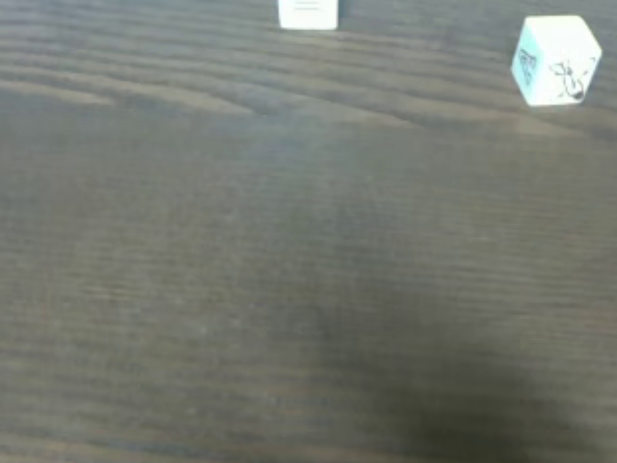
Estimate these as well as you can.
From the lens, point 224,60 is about 32.9 cm away.
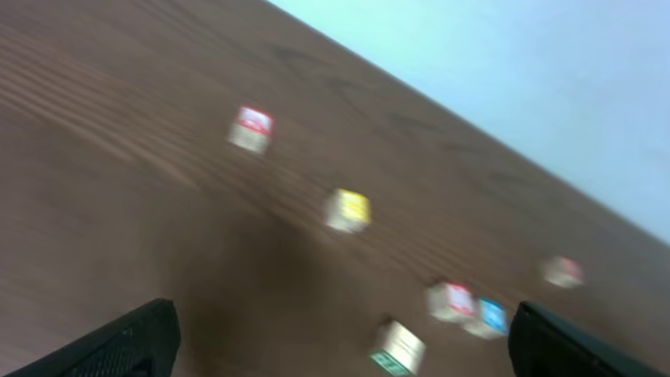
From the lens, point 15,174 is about 27.2 cm away.
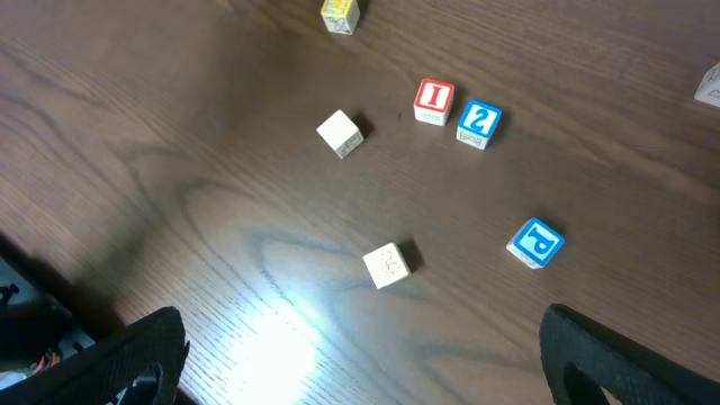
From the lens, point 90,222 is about 42.4 cm away.
